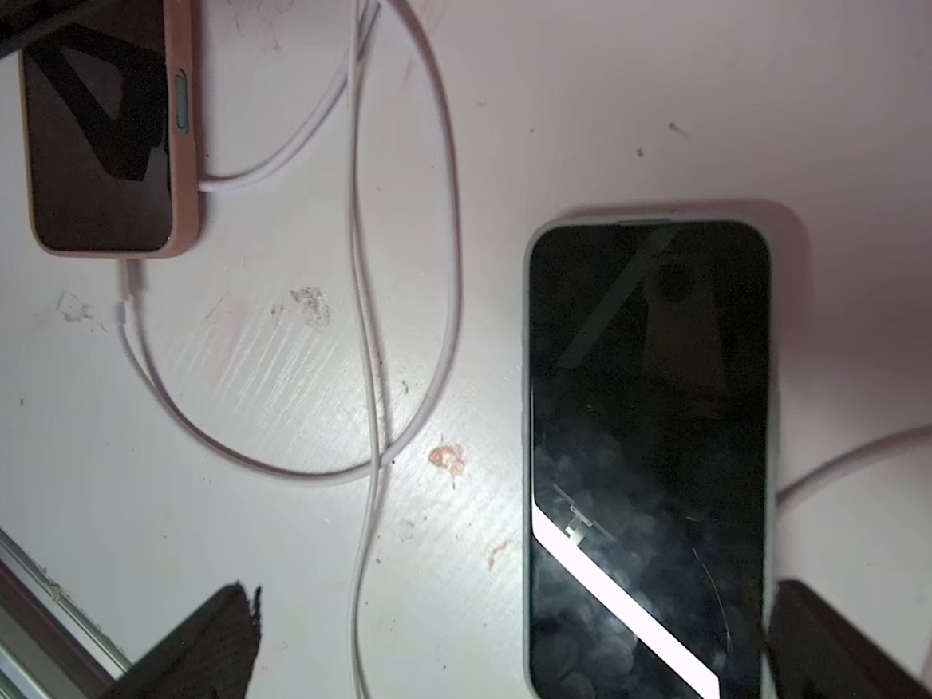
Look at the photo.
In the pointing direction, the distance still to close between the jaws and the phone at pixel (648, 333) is 78 mm.
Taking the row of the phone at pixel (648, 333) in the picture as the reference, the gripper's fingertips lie below it.
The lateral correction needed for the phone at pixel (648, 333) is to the right.
